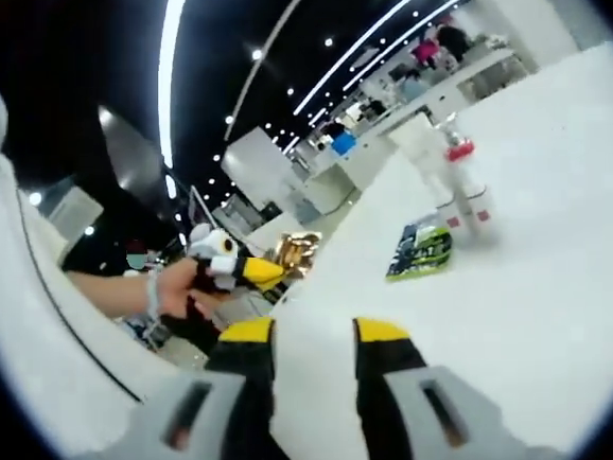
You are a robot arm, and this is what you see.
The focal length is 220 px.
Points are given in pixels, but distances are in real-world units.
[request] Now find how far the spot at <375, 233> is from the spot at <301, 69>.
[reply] My estimate is 456.6cm.
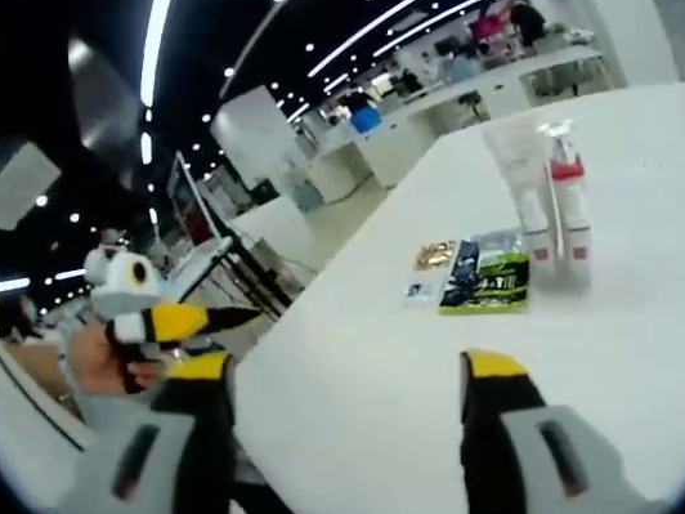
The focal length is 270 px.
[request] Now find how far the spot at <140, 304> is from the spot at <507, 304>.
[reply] My estimate is 40.0cm.
